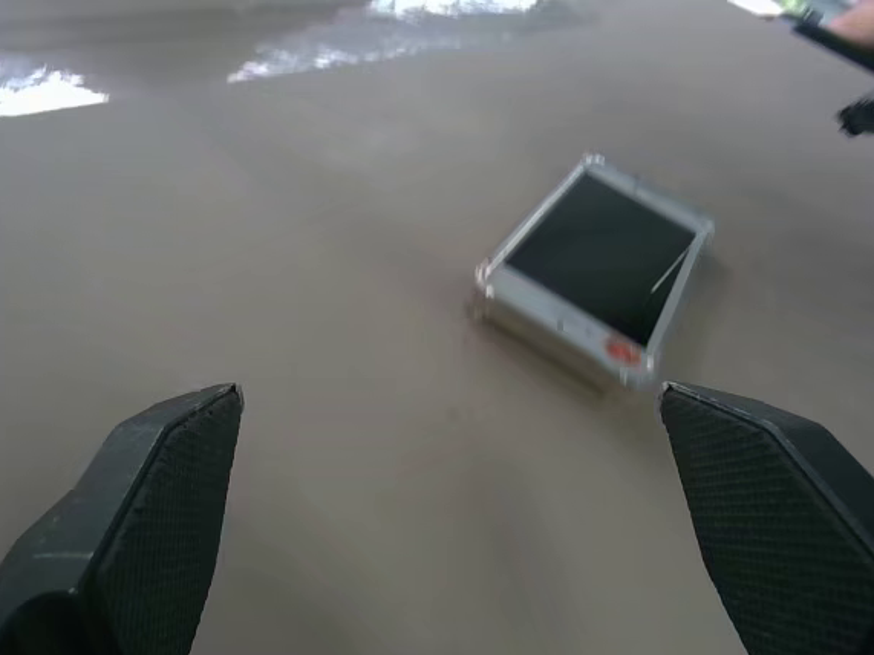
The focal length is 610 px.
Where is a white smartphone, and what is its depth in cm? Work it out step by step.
Location: (588, 276)
Endpoints: (520, 225), (675, 314)
Size in pixels = sqrt((675 - 520)^2 + (314 - 225)^2) = 179 px
Real size ≈ 5.8 cm
Distance from the camera = focal length * real size / size in pixels = 610 * 5.8 / 179 = 19.8 cm
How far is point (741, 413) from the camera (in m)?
0.079
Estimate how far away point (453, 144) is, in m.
0.242
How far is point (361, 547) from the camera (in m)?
0.117
